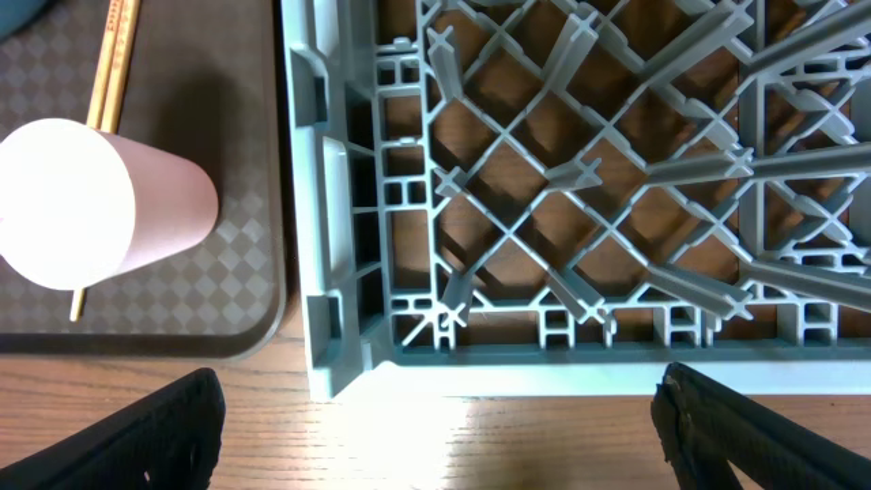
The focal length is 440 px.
For the fingertips to be even with the pink-inside cup at (95, 204), the arm must advance 0.11 m.
The left/right gap between the gripper fingers and the pink-inside cup at (95, 204) measures 0.15 m to the left.
